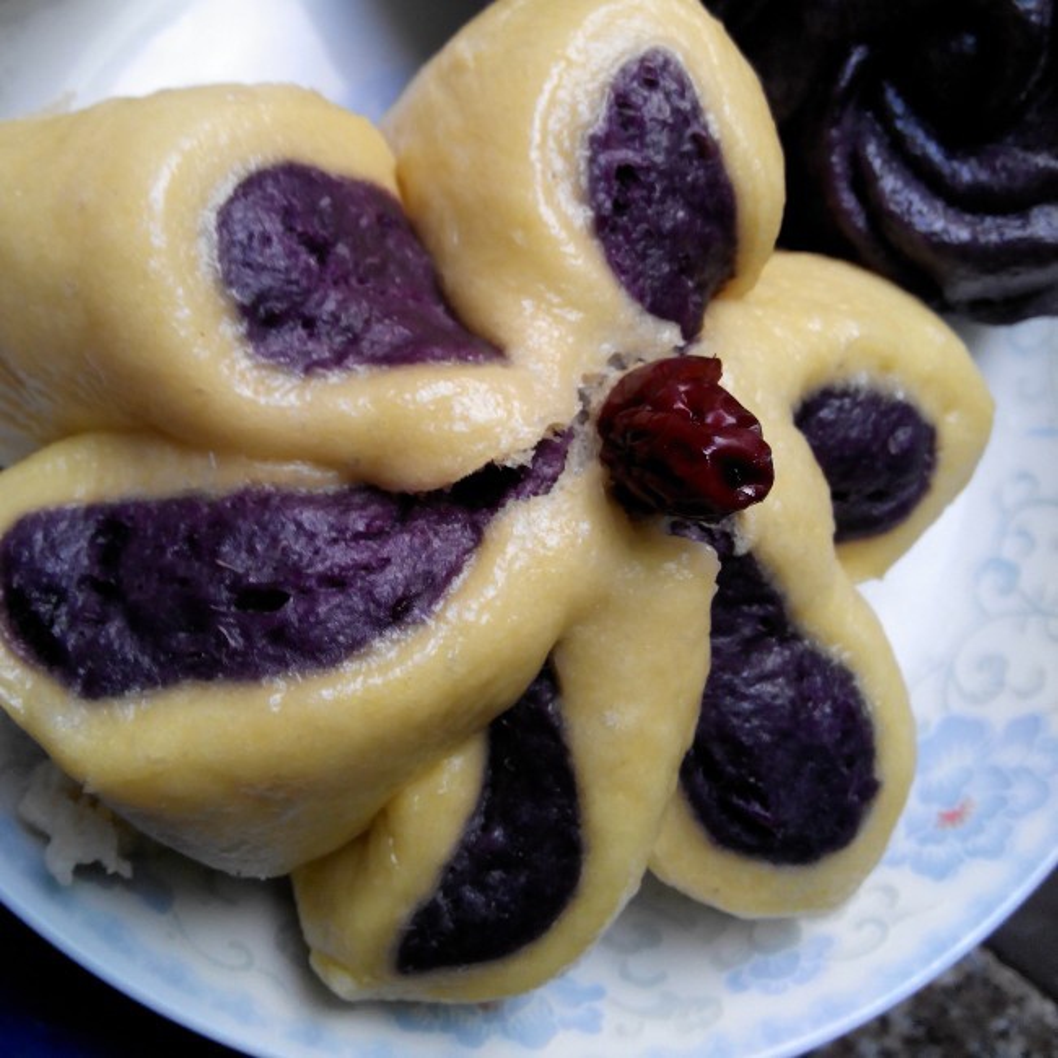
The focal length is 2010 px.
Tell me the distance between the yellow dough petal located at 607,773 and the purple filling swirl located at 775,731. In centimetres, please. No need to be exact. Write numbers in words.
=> Two centimetres
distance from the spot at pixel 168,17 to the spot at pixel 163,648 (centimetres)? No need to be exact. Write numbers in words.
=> Eight centimetres
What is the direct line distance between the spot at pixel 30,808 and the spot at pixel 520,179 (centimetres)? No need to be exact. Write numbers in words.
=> Eight centimetres
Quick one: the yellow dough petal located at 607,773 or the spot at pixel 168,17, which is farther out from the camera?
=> The spot at pixel 168,17
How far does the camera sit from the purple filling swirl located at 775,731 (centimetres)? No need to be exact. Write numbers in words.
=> Twenty-one centimetres
